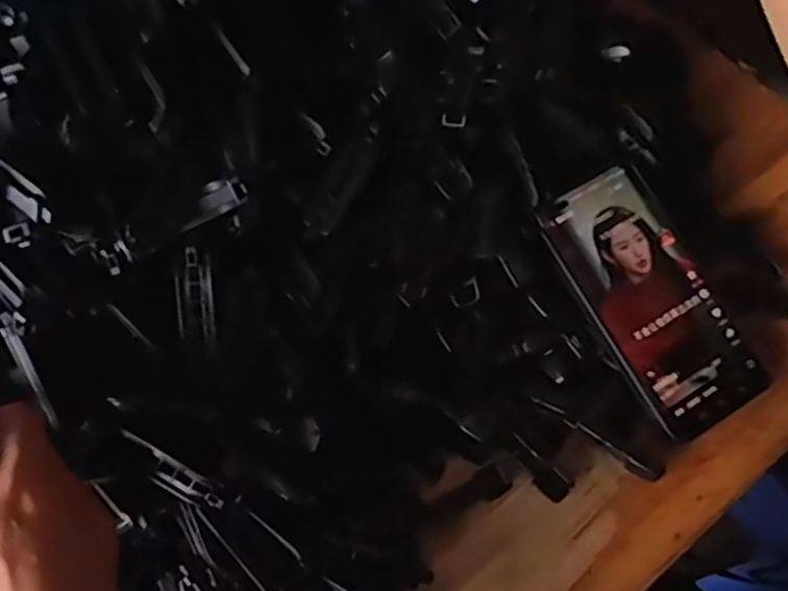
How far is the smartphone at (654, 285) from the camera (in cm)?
39.4
